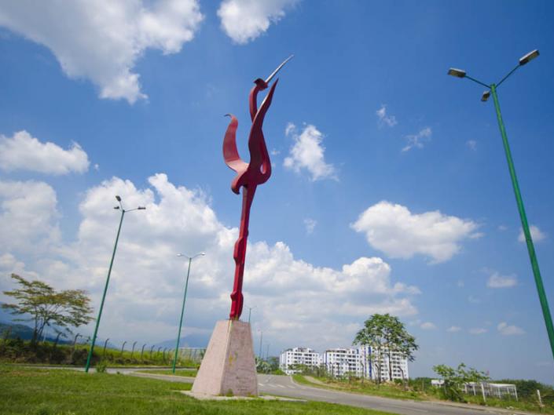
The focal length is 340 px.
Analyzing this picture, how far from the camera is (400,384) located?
38.2m

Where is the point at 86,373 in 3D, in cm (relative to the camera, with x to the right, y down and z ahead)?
(-937, 817, 1702)

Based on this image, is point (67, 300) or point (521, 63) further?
point (67, 300)

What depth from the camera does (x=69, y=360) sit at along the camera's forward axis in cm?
3190

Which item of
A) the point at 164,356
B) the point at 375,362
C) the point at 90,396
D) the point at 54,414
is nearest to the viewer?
the point at 54,414

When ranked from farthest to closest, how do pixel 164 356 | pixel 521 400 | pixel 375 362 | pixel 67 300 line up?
1. pixel 164 356
2. pixel 375 362
3. pixel 67 300
4. pixel 521 400

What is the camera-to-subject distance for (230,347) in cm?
1378

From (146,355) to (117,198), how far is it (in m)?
28.4

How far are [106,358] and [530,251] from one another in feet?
133

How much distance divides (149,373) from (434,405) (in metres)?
20.7

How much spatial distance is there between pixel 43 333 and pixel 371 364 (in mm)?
36068

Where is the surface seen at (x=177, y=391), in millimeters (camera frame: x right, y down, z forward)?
(-3586, 6698, 12468)

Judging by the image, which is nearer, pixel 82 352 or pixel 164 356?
pixel 82 352

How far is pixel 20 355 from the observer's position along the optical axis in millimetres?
27994

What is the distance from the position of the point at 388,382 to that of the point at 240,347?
35.0 metres

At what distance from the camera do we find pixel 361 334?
39204 mm

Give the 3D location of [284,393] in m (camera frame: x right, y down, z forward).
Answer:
(0.47, 10.64, 19.43)

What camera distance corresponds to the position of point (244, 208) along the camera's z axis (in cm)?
1655

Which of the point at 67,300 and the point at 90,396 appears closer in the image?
the point at 90,396

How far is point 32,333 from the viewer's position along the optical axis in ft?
104

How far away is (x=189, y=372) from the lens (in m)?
33.2

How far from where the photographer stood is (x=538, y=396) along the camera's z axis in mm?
22691

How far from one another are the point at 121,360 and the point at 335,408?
3404 cm
